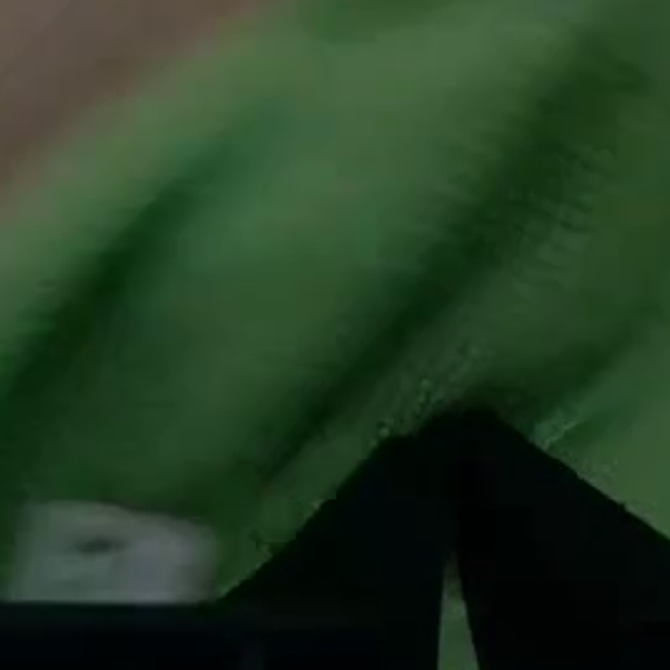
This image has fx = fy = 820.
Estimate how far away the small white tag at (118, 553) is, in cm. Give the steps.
Physical span ≈ 2.6 cm
Endpoints: (19, 551), (215, 555)
Span in the image = √((215 - 19)² + (555 - 551)²) = 196 px
Depth = focal length · physical span / span in the image = 820 · 2.6 / 196 = 10.9 cm
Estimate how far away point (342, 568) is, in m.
0.064
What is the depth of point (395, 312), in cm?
10.5
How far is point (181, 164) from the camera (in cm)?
10.1
